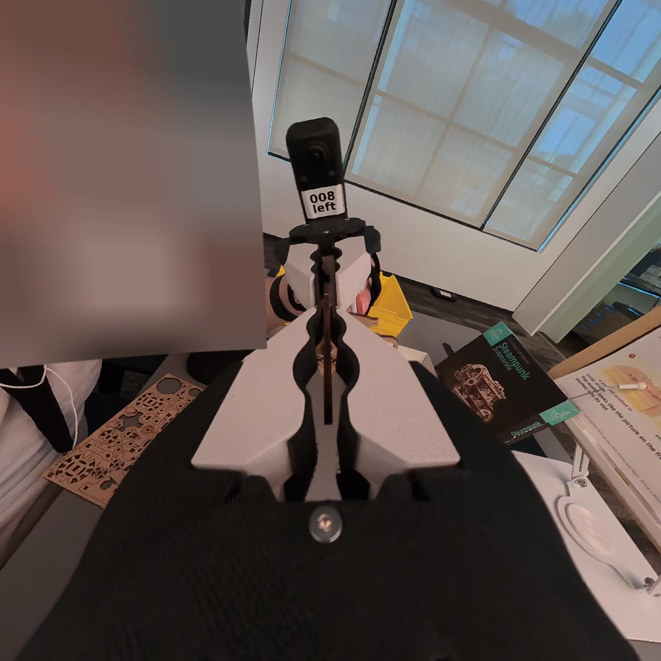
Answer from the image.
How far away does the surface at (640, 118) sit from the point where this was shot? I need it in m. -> about 2.347 m
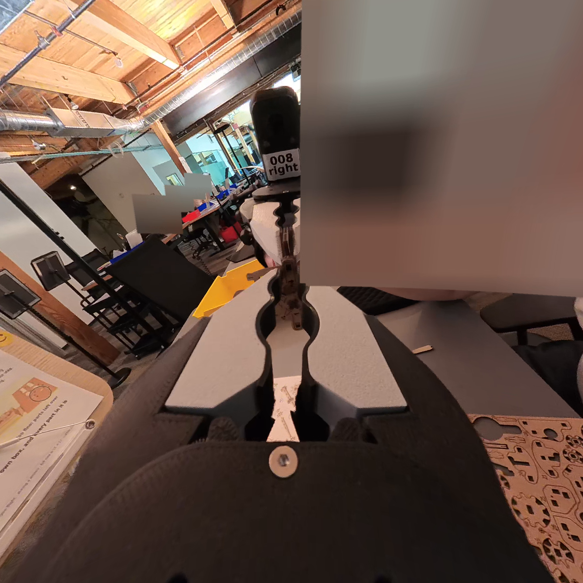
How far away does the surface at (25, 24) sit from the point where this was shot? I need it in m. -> about 2.833 m
